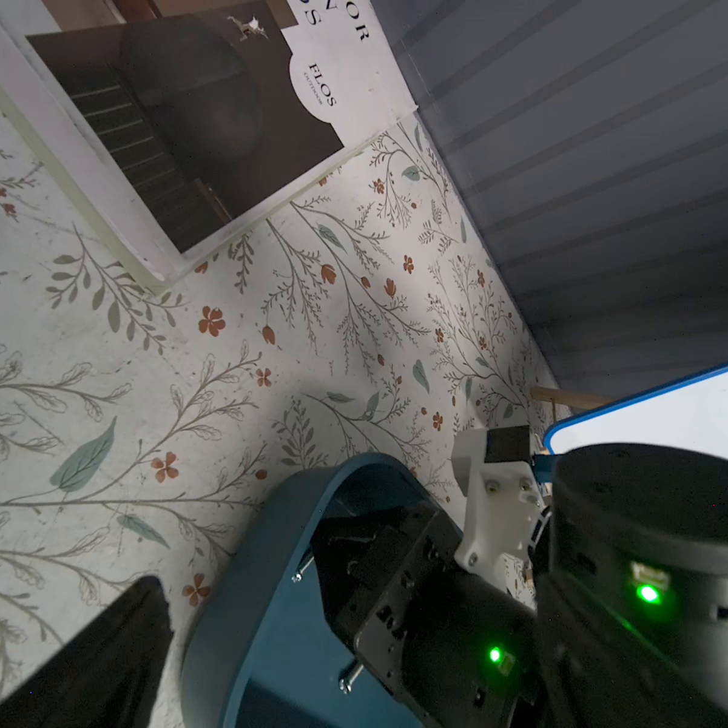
With respect to the gripper, is the book at (x=185, y=110) located on the left or on the right? Reply in plain English. The book at (x=185, y=110) lies to the gripper's left.
From the fingertips, how far forward (along the gripper axis) is the book at (x=185, y=110)? Reply in plain English. The along-axis distance from the fingertips to the book at (x=185, y=110) works out to 16.4 centimetres.
quick one: wrist camera frame, up or down for the fingers to point at the book at (x=185, y=110)
Reply in plain English. To point straight at the book at (x=185, y=110), the robot's hand shifts in its camera picture up.
